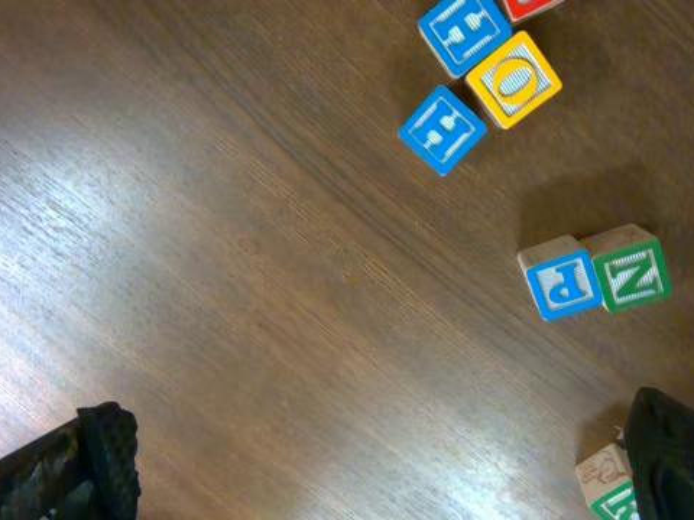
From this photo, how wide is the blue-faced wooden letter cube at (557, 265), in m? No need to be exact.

About 0.03 m across.

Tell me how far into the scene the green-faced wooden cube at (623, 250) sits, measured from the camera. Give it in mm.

Looks like 217 mm.

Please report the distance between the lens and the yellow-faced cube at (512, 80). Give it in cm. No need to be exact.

The camera is 20 cm from the yellow-faced cube at (512, 80).

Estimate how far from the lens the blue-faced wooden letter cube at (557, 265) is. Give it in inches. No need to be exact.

It's roughly 9 in from the lens.

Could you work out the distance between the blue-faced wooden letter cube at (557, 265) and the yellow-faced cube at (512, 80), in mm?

I'd say 88 mm.

